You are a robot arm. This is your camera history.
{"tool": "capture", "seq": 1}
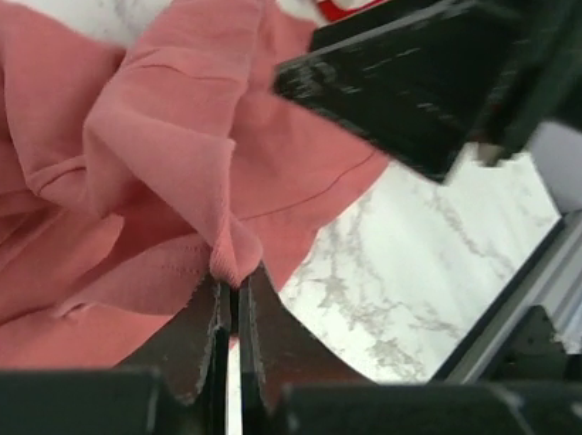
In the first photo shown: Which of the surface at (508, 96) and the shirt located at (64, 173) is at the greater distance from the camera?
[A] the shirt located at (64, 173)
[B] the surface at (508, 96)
[A]
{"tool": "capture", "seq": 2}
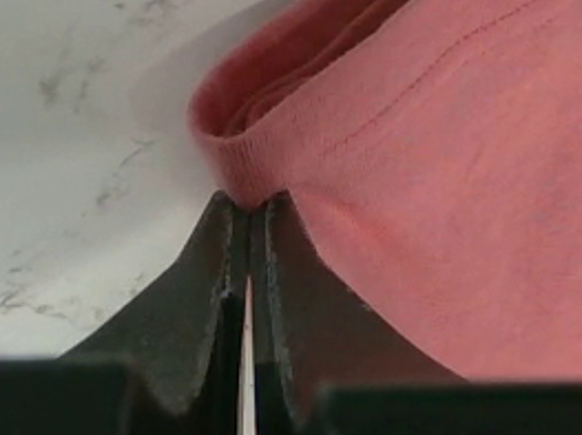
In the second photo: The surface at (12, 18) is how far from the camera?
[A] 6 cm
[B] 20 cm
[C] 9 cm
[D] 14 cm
[D]
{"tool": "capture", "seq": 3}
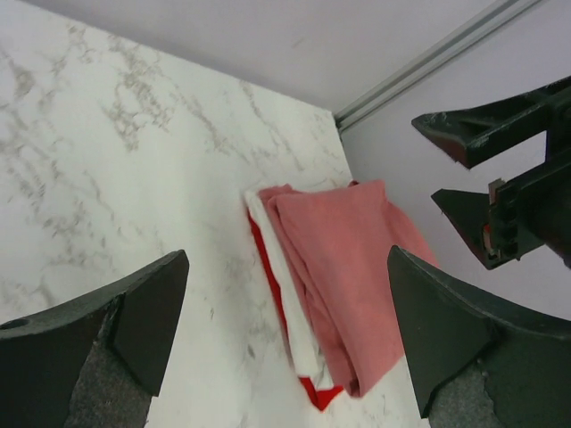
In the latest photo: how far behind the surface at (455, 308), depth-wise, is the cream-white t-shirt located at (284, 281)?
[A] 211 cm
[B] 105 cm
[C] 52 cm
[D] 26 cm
[D]
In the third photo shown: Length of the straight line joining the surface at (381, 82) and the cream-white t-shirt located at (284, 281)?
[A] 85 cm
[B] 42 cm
[B]
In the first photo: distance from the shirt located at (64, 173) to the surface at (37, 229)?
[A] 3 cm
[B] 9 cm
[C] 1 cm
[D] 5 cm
[D]
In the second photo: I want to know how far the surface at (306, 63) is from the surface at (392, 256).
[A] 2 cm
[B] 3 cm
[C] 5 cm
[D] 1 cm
[C]
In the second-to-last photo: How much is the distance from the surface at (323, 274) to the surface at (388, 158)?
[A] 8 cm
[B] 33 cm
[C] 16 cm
[A]
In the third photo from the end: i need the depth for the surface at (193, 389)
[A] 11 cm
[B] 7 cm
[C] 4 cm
[B]
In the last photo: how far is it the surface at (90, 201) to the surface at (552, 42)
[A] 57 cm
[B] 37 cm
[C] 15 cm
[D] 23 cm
[A]
